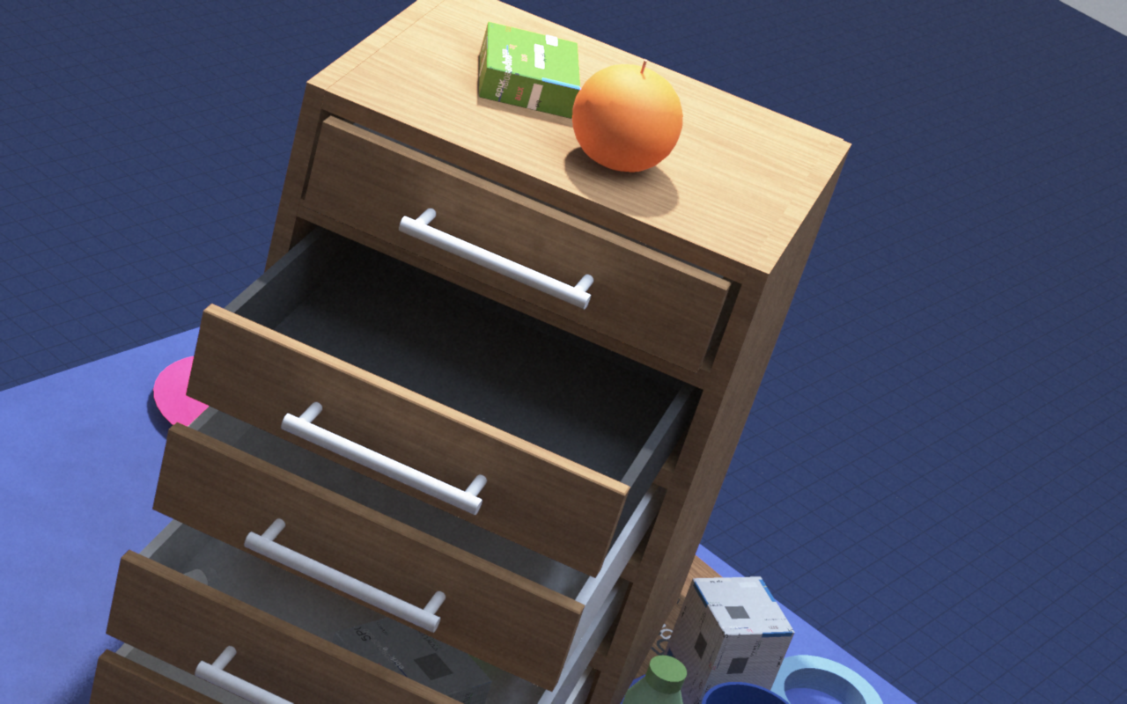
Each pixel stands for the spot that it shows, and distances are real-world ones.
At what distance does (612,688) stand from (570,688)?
8.9 centimetres

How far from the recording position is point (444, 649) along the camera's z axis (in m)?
1.59

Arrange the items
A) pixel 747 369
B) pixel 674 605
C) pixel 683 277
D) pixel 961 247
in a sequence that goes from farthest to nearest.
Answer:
pixel 961 247 → pixel 674 605 → pixel 747 369 → pixel 683 277

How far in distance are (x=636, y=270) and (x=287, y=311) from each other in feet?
0.92

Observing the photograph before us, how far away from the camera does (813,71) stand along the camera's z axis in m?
5.39

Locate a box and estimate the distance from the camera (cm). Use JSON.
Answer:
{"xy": [728, 635], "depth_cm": 172.2}

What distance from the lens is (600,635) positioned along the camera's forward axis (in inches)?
65.84

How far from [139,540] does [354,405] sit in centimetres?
44.0

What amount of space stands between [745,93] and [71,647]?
12.054 feet

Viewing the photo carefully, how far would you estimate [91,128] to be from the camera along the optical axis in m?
4.18

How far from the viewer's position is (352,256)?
1.72 metres

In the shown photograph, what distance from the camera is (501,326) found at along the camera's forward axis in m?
1.69

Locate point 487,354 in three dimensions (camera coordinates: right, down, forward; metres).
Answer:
(-0.059, 0.002, 1.652)

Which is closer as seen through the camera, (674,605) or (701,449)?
(701,449)

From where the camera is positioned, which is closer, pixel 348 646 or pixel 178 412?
pixel 348 646

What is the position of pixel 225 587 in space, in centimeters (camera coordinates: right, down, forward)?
(-25.7, 17.9, 162.6)

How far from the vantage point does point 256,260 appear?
3.93 metres

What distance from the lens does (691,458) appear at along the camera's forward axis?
5.173 feet
